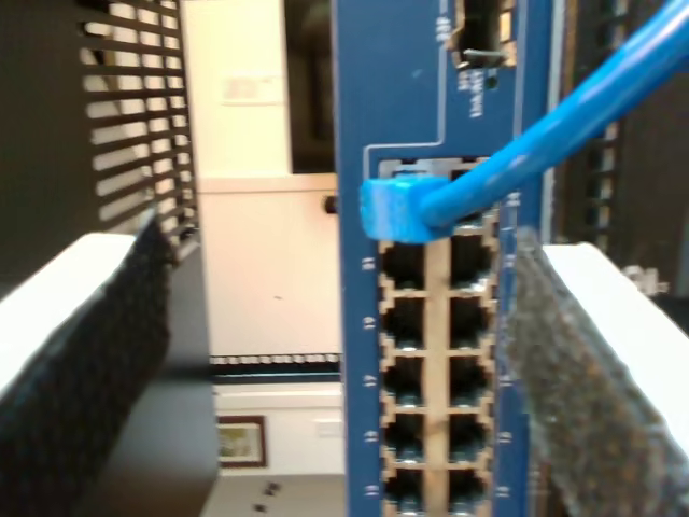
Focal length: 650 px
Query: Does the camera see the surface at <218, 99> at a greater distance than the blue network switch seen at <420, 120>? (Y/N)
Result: Y
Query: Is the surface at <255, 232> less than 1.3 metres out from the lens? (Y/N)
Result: N
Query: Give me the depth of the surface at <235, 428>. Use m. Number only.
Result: 2.6
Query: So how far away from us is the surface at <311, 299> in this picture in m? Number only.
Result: 2.4
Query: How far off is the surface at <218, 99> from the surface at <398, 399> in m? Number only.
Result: 2.2
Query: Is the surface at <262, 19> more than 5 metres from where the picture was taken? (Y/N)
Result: N
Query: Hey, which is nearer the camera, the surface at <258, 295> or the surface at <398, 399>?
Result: surface at <398, 399>
